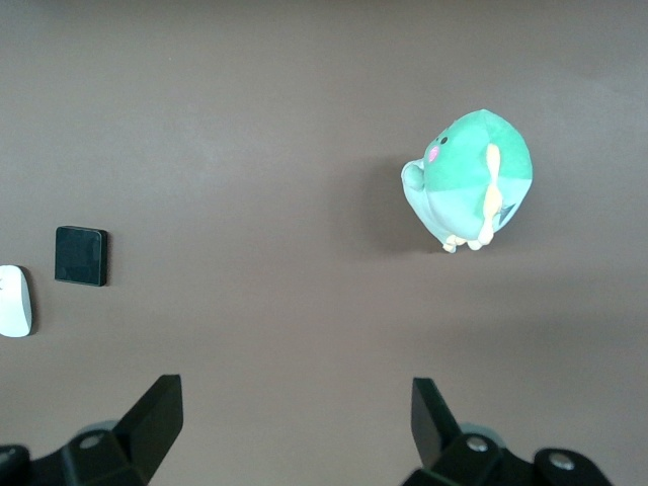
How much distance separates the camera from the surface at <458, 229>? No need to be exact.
About 40 cm from the camera.
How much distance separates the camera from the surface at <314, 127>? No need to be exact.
About 54 cm from the camera.
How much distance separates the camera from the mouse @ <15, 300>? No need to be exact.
About 59 cm from the camera.
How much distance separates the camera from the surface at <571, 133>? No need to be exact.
About 52 cm from the camera.
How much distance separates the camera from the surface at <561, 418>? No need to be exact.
About 56 cm from the camera.
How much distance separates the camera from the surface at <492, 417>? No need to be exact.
About 57 cm from the camera.
